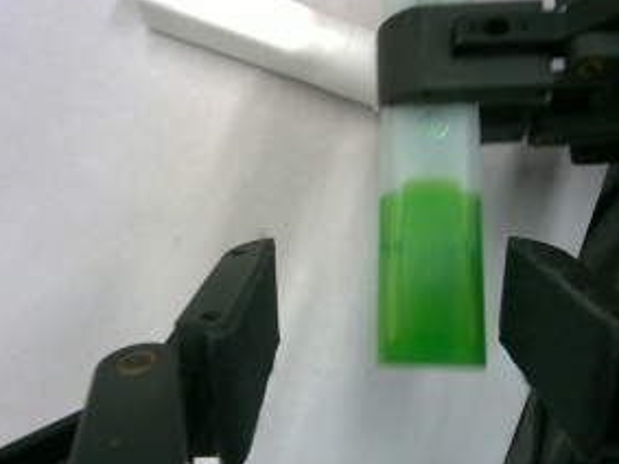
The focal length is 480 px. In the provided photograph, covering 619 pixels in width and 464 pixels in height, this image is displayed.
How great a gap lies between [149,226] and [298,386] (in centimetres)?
7.5

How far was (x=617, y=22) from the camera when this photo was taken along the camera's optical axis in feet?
0.317

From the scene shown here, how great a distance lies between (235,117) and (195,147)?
0.018m

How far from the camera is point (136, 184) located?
0.169m

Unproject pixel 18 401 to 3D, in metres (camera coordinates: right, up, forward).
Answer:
(-0.090, -0.053, 0.155)

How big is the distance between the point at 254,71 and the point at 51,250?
9.3cm

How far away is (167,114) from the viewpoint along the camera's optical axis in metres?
0.173

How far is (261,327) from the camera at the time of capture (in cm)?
9.1

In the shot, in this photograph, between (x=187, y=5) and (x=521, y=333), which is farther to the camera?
(x=187, y=5)

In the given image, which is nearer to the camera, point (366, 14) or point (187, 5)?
point (187, 5)

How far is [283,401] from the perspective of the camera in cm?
16.4

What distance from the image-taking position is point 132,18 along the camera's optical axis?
0.176 m

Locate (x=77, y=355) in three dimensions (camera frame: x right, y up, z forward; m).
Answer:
(-0.074, -0.040, 0.159)

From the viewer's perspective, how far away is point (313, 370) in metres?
0.167

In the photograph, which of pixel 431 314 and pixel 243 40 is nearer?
pixel 431 314

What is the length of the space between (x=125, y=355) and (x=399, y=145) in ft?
0.245

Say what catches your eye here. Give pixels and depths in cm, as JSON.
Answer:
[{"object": "green cap", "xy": [431, 272], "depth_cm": 10.6}]

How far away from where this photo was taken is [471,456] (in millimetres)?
170
